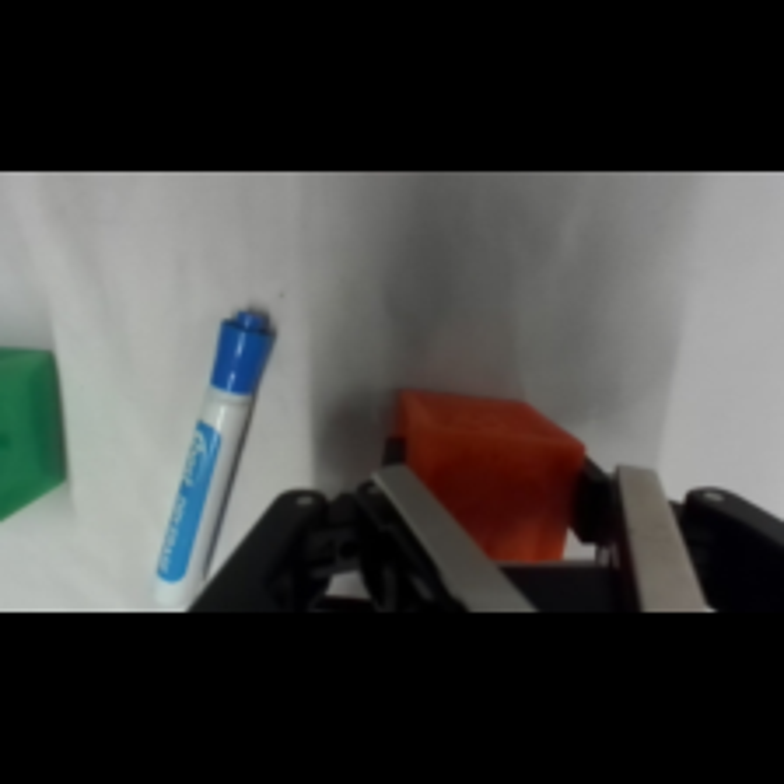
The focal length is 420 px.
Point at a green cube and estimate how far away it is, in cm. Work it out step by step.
Position in the image: (29, 418)
Edge pixels: (33, 351), (33, 498)
Apparent size = 498 - 351 = 147 px
Physical size ~ 5.4 cm
Distance from the camera = focal length * physical size / apparent size = 420 * 5.4 / 147 = 15.4 cm
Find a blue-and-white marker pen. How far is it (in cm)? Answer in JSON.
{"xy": [246, 341], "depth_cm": 14.9}
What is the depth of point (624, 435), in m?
0.18
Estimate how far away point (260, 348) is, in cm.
15.2
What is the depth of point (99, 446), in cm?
16.9
